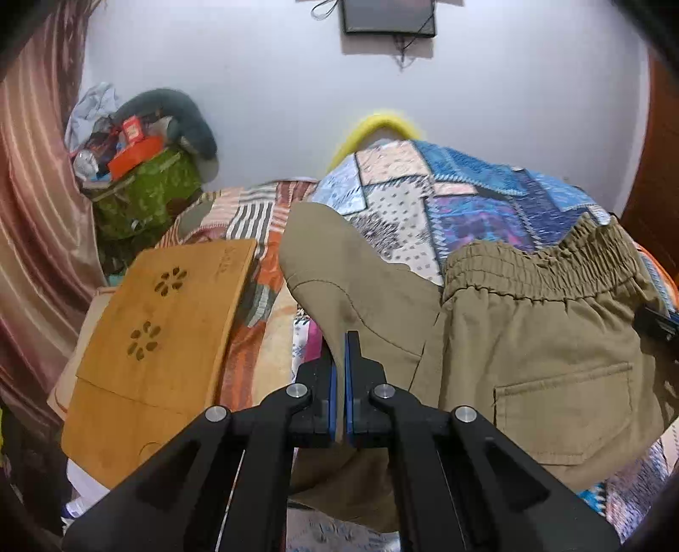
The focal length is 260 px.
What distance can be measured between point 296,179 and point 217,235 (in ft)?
0.88

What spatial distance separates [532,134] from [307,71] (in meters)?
1.26

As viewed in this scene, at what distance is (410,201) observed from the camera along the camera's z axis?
407 mm

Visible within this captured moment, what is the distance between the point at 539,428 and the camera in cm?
11.6

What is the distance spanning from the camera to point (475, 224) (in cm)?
38.0

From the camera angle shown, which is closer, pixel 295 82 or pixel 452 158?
pixel 452 158

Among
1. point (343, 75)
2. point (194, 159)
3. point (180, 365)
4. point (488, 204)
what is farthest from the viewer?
point (194, 159)

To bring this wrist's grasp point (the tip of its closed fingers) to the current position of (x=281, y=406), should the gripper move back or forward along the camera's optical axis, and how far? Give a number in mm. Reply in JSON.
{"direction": "back", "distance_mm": 60}

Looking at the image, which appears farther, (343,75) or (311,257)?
(343,75)

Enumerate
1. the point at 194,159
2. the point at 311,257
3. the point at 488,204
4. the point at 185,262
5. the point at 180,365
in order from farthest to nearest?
the point at 194,159
the point at 185,262
the point at 488,204
the point at 180,365
the point at 311,257

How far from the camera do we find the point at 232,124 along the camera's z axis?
104.7 cm

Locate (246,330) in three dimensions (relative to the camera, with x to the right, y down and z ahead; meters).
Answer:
(-0.149, 0.089, 0.384)

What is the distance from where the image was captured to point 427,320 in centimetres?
17.8

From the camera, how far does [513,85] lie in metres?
0.86

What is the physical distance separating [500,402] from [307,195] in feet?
1.99

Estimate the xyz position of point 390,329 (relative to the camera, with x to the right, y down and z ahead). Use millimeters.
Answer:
(31, 35, 157)

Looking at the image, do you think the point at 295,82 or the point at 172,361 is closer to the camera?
the point at 172,361

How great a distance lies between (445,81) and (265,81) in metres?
0.84

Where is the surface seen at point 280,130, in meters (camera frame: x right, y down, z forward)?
(-0.292, -0.687, 1.094)

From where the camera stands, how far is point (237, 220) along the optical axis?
597 millimetres

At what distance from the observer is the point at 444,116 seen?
1039 mm

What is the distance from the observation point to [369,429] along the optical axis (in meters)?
0.07

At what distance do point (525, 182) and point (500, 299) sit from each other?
0.46 meters

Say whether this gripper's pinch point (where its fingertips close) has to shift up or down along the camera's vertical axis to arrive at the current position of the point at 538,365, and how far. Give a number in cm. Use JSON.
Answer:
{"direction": "down", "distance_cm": 3.5}

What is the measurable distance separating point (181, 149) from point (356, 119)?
0.86 metres

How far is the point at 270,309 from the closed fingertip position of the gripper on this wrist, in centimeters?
34.0

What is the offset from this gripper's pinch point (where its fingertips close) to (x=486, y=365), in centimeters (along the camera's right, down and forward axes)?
(10.0, 2.9, 2.1)
